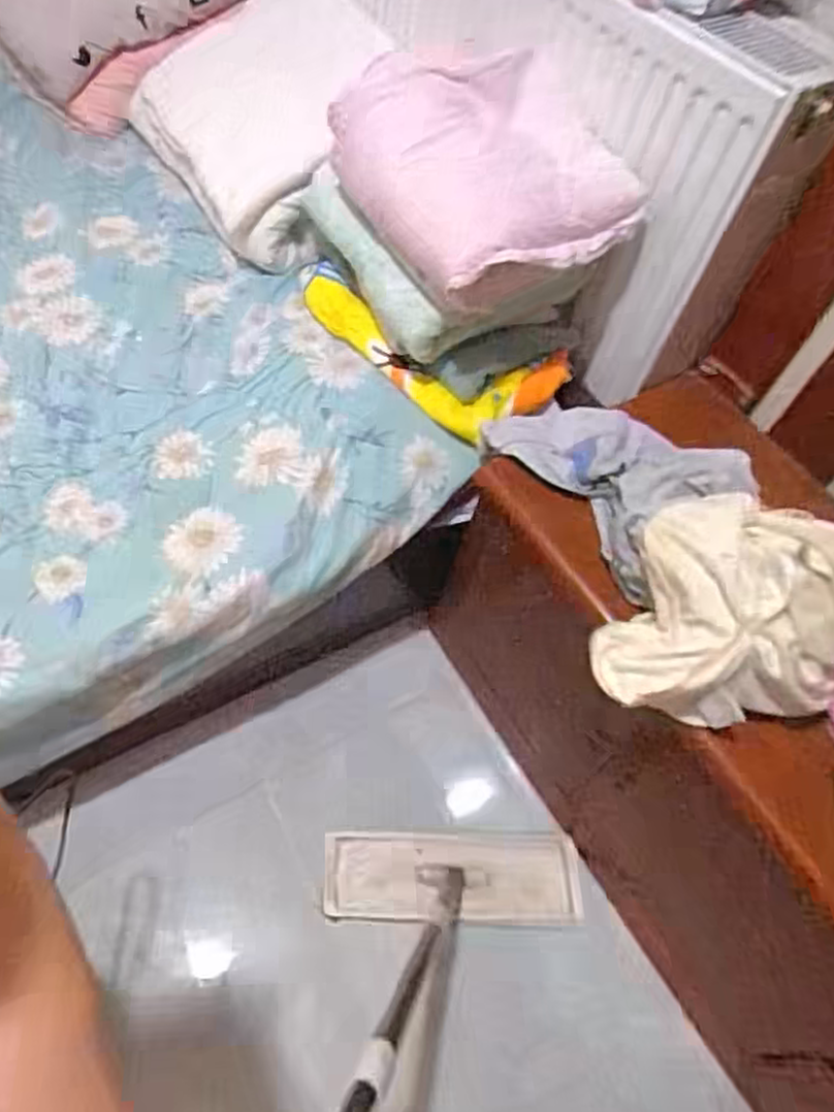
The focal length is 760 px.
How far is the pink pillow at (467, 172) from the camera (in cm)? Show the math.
Edge pixels: (388, 53), (561, 270)
True size: about 36.3 cm
Size in the image = sqrt((561 - 388)^2 + (270 - 53)^2) = 278 px
Distance from the camera = focal length * true size / size in the image = 760 * 36.3 / 278 = 99.2 cm
